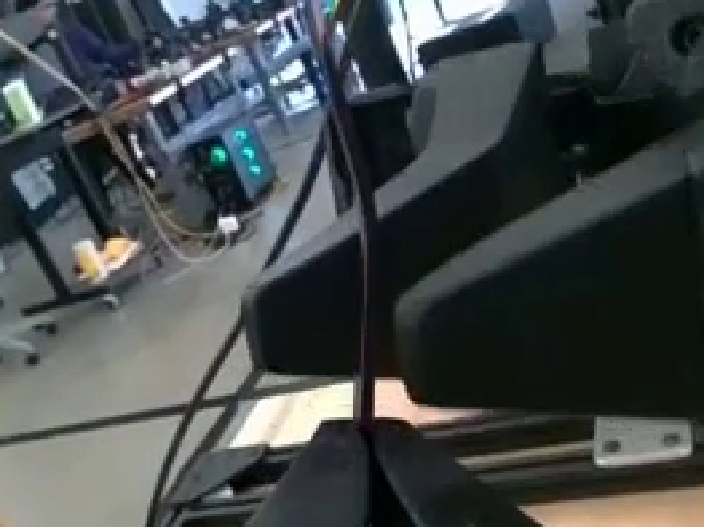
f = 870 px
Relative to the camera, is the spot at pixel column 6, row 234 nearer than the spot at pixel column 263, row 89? Yes.
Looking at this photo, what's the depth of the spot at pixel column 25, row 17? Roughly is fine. ~4.5m.
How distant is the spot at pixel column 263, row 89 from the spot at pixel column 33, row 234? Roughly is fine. ~1.8m.
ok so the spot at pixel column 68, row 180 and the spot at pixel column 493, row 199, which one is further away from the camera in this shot The spot at pixel column 68, row 180.
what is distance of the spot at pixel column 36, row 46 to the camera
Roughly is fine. ~4.5m.
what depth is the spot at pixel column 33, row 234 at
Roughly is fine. ~4.2m.
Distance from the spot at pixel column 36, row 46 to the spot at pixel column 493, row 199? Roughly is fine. ~4.8m.
